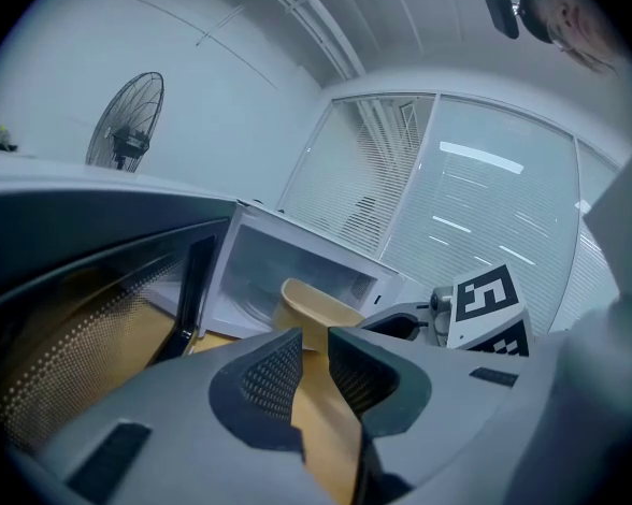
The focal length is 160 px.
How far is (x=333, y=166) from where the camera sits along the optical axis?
130.1cm

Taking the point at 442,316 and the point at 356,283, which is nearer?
the point at 442,316

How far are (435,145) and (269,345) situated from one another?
1.302 m

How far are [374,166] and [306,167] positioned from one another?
71.0 cm

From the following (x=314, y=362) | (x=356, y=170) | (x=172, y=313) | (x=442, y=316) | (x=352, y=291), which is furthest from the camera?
(x=356, y=170)

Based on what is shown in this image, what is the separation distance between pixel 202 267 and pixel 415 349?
0.228m

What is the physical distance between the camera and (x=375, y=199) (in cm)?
102.2

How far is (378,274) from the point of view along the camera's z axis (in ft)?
1.049

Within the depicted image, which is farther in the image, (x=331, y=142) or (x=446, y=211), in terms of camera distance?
(x=331, y=142)

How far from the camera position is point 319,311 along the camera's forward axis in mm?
298

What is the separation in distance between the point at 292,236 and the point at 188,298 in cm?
17.4

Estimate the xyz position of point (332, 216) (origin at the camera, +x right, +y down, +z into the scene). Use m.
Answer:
(0.127, -0.275, 1.214)

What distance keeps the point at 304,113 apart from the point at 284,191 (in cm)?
93.0

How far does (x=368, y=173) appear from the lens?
3.569 feet

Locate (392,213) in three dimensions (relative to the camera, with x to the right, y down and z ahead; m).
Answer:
(0.476, -0.242, 0.936)

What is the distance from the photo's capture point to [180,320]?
0.596 ft

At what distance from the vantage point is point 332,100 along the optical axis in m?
1.397

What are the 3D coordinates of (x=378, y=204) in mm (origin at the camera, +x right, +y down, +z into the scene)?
(413, -314, 1002)

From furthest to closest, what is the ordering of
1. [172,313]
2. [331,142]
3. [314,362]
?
[331,142] → [314,362] → [172,313]

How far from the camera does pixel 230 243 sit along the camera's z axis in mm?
216

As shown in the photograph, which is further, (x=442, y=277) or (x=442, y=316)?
(x=442, y=277)

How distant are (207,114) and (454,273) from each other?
2.033m

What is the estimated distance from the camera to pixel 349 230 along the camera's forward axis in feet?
3.613
